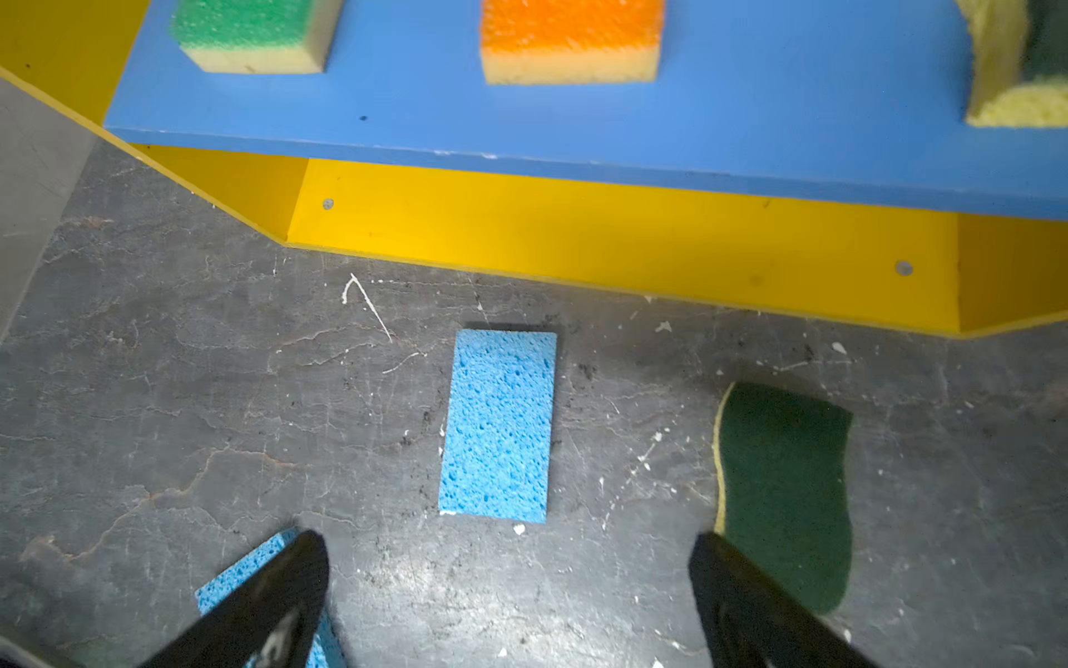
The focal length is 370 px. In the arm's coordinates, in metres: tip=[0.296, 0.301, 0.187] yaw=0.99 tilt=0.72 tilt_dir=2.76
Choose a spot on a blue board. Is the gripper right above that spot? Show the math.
Blue board: pixel (810, 101)
Where the gripper would land: (546, 475)
Gap right in the picture ≈ 0.109 m
Gap up in the picture ≈ 0.138 m
Picture right, in the arm's axes = (cos(yaw), sin(yaw)) = (cos(0.99), sin(0.99)) = (0.549, 0.836)
Picture up, in the arm's axes = (-sin(yaw), cos(yaw)) = (-0.836, 0.549)
Move = gap right × picture right + gap up × picture up = 0.109 × (0.549, 0.836) + 0.138 × (-0.836, 0.549) = (-0.056, 0.167) m
Target = tip + move = (0.296, 0.301) + (-0.056, 0.167) = (0.240, 0.468) m
Distance to move = √((-0.056)² + 0.167²) = 0.176 m
Lined up (within 0.02 m)? 0.176 ≥ 0.02, so no
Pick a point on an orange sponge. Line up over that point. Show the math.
Orange sponge: pixel (547, 40)
Where the gripper would land: (546, 475)
Gap right in the picture ≈ 0.013 m
Gap up in the picture ≈ 0.163 m
Picture right, in the arm's axes = (cos(yaw), sin(yaw)) = (cos(0.99), sin(0.99)) = (0.549, 0.836)
Picture up, in the arm's axes = (-sin(yaw), cos(yaw)) = (-0.836, 0.549)
Move = gap right × picture right + gap up × picture up = 0.013 × (0.549, 0.836) + 0.163 × (-0.836, 0.549) = (-0.129, 0.100) m
Target = tip + move = (0.296, 0.301) + (-0.129, 0.100) = (0.167, 0.401) m
Distance to move = √((-0.129)² + 0.100²) = 0.163 m
Lined up before the move (within 0.02 m)? 0.163 ≥ 0.02, so no
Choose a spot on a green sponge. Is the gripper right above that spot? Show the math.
Green sponge: pixel (235, 35)
Where the gripper would land: (546, 475)
Gap right in the picture ≈ -0.126 m
Gap up in the picture ≈ 0.191 m
Picture right, in the arm's axes = (cos(yaw), sin(yaw)) = (cos(0.99), sin(0.99)) = (0.549, 0.836)
Picture up, in the arm's axes = (-sin(yaw), cos(yaw)) = (-0.836, 0.549)
Move = gap right × picture right + gap up × picture up = -0.126 × (0.549, 0.836) + 0.191 × (-0.836, 0.549) = (-0.229, 0.000) m
Target = tip + move = (0.296, 0.301) + (-0.229, 0.000) = (0.067, 0.301) m
Distance to move = √((-0.229)² + 0.000²) = 0.229 m
Lined up (within 0.02 m)? 0.229 ≥ 0.02, so no
